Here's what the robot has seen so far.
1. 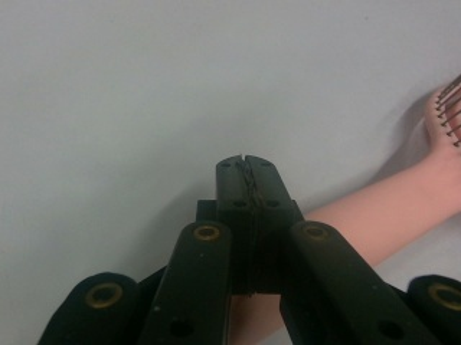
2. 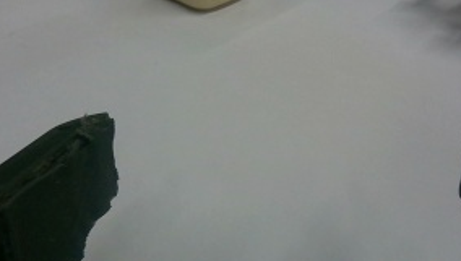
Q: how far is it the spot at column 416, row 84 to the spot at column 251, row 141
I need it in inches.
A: 6.4 inches
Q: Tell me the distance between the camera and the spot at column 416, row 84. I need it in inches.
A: 11.2 inches
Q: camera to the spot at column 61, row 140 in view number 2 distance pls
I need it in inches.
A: 2.9 inches
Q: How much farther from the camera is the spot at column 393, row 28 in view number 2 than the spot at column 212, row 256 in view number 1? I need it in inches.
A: 11.5 inches
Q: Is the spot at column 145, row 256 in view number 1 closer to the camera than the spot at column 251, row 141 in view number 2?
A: yes
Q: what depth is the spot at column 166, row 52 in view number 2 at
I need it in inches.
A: 11.5 inches
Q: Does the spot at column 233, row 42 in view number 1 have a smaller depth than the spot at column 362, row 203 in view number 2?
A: yes
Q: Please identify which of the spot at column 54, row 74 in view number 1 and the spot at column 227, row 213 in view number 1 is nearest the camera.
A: the spot at column 227, row 213 in view number 1
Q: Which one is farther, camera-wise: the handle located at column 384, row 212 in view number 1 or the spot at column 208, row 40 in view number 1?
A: the spot at column 208, row 40 in view number 1
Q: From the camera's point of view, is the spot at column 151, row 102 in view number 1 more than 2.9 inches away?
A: yes
